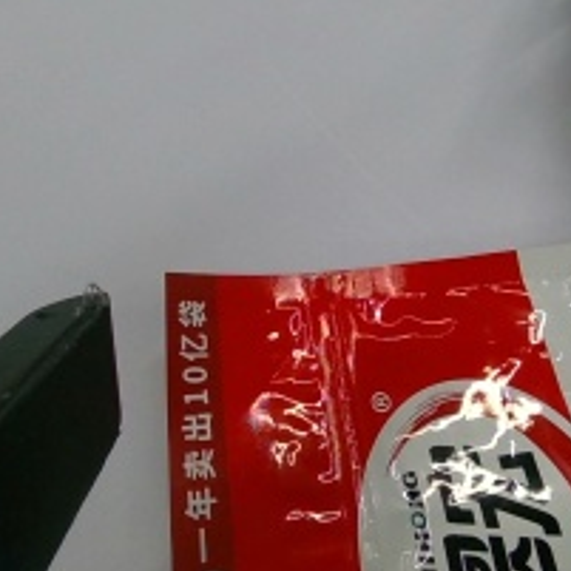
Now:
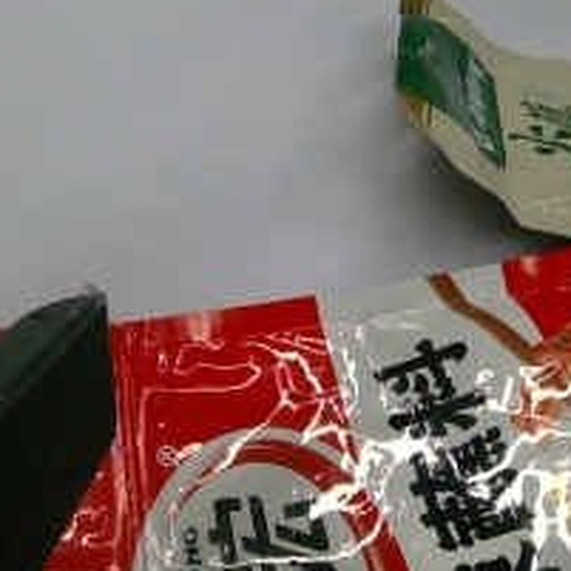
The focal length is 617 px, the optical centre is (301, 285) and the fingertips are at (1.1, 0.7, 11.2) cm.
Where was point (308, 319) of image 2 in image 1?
[509, 274]
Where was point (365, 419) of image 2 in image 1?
out of view
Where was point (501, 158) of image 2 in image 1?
out of view
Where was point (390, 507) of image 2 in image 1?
out of view
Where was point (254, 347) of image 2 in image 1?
[455, 301]
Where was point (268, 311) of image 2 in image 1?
[466, 265]
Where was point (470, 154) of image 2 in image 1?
out of view
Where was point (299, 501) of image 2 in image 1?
[515, 453]
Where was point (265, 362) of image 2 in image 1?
[468, 315]
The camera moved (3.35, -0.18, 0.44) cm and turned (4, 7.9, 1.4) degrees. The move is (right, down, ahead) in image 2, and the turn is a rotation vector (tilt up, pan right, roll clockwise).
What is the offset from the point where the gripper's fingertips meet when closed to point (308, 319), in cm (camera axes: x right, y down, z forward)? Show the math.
Match in image 1: (509, 274)
Lens distortion: small
Without the rotation = (509, 274) rotated by (-4, -7.9, -1.4) degrees = (418, 313)
Shift in x = 418 - 308 = 110 px
Pixels from centre = 418 - 301 = 117 px
Depth = (focal length × move right - pixels from centre × move ahead) / shift = (617 × 3.35 - 117 × 0.44) / 110 = (2066.95 - 51.48) / 110 = 2015.47 / 110 = 18.3 cm
Right of the camera = (x - centre x) × depth / focal length = (308 - 301) × 18.3 / 617 = 0.2 cm
Down from the camera = (y - centre y) × depth / focal length = (319 - 285) × 18.3 / 617 = 1.0 cm
From the fingertips = (right, down, depth) - fingertips = (0.2, 1.0, 18.3) - (1.1, 0.7, 11.2) = (-0.9, 0.3, 7.1) cm
Would closing now pinch that exact spot? no
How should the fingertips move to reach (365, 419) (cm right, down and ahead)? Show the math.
Match in image 1: out of view, so can't triangulate
Estimated depth ≈ 16.6 cm
Right of the camera = (x - centre x) × depth / focal length = (365 - 301) × 16.6 / 617 = 1.7 cm
Down from the camera = (y - centre y) × depth / focal length = (419 - 285) × 16.6 / 617 = 3.6 cm
From the fingertips = (right, down, depth) - fingertips = (1.7, 3.6, 16.6) - (1.1, 0.7, 11.2) = (0.6, 2.9, 5.4) cm
Would closing now pinch that exact spot? no
